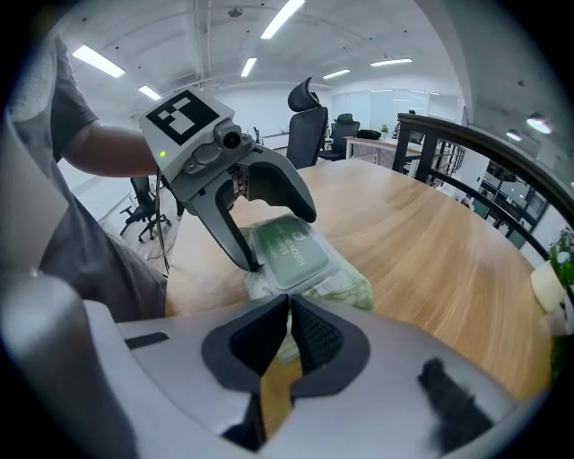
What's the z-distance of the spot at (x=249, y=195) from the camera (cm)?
18.1 cm

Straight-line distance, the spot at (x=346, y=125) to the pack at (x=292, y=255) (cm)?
279.9 cm

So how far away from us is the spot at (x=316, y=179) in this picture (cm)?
44.1 cm

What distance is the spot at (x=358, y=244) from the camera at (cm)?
21.5 cm

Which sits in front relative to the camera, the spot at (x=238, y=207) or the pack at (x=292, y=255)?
The pack at (x=292, y=255)

